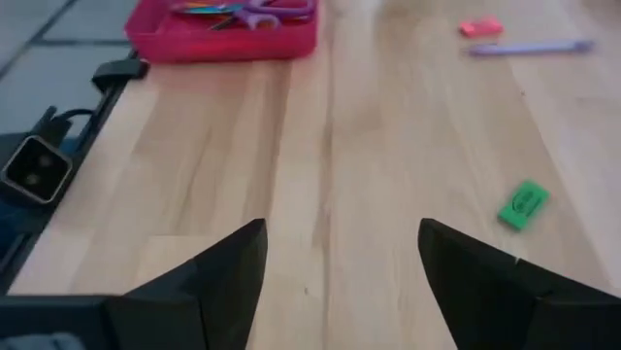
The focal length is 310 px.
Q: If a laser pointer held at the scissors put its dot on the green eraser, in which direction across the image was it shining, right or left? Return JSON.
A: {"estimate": "right"}
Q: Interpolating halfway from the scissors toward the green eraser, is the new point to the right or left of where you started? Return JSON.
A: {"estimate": "right"}
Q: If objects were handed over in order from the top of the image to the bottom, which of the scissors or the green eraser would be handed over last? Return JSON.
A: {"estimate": "the green eraser"}
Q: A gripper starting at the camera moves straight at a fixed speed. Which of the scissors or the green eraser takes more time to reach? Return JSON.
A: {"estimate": "the scissors"}
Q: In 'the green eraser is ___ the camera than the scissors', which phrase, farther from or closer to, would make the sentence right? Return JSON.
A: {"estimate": "closer to"}
